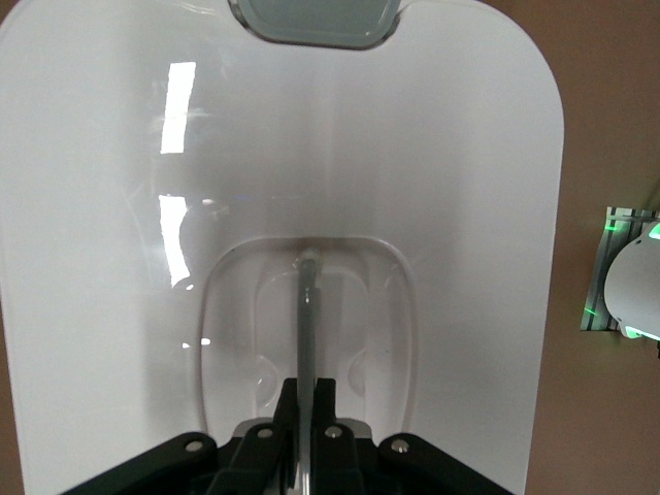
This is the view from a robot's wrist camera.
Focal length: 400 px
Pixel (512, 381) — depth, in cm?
It's roughly 20.1 cm from the lens.
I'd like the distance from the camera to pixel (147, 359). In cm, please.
The camera is 17.9 cm from pixel (147, 359).
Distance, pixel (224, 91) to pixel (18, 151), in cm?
About 8.1 cm apart.
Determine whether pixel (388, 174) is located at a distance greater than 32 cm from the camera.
No.
